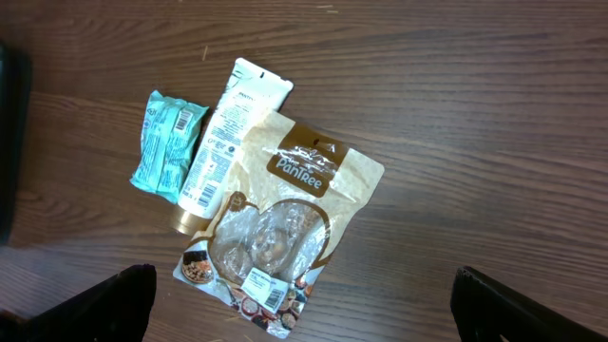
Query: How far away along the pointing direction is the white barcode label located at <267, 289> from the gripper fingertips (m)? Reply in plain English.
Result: In the gripper's forward direction, the gap from the tips to the white barcode label located at <267, 289> measures 0.182 m.
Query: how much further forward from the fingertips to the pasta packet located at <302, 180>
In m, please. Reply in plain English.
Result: Ignoring sideways offset, the pasta packet located at <302, 180> is ahead of the fingertips along the tool axis by 0.226 m.
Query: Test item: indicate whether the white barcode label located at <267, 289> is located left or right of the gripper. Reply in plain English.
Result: To bring the tool in line with the white barcode label located at <267, 289>, nudge it left.
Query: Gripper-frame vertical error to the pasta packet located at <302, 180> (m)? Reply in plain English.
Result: In gripper coordinates, the vertical correction needed to align with the pasta packet located at <302, 180> is 0.078 m down.
